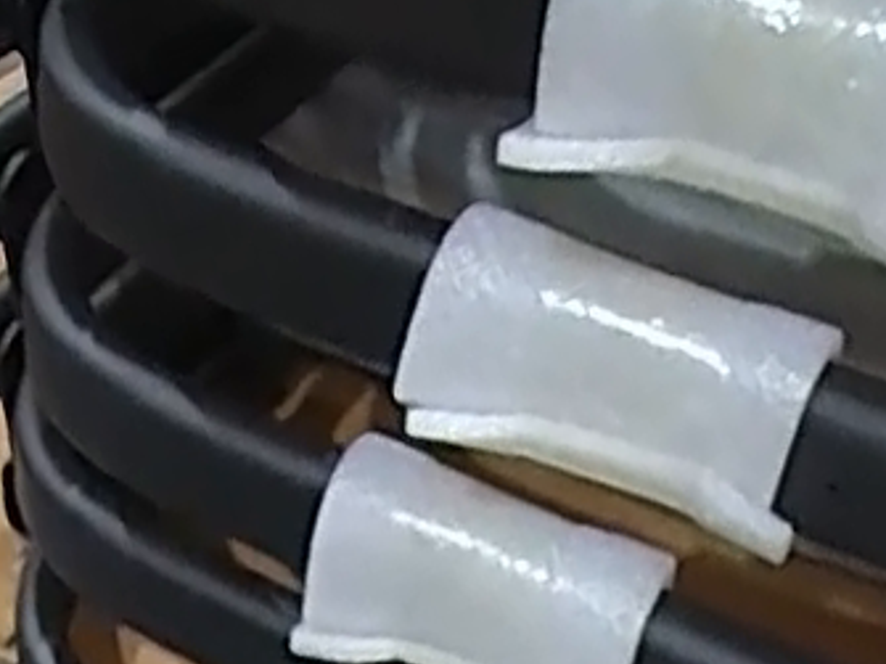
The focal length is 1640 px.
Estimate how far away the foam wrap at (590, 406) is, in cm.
33.9
